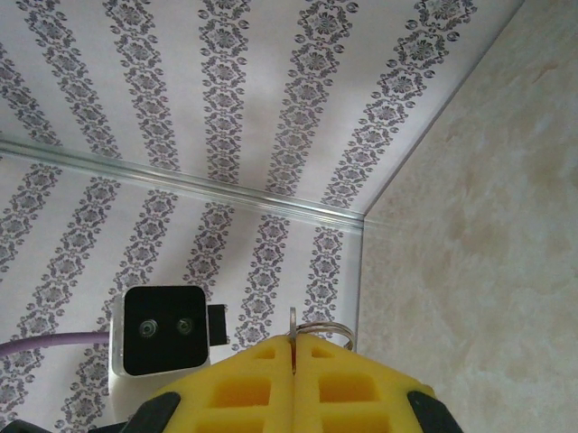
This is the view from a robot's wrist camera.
Operator: Depth difference? the point at column 72, row 362 vs. the point at column 472, row 342. In cm, please. Answer in a sentence.
Robot: I'd say 30.3 centimetres.
Operator: The point at column 415, row 353 from the point at column 471, row 336, distance? In cm, please. Tell me briefly.
Robot: Somewhere around 11.8 centimetres.
Operator: Tell me: the point at column 471, row 336 or the point at column 38, row 168, which is nearer the camera? Answer in a sentence.
Robot: The point at column 471, row 336 is closer to the camera.
Operator: which one is more distant the point at column 415, row 353 or the point at column 182, row 159
Tell me briefly.
Robot: Farther: the point at column 182, row 159
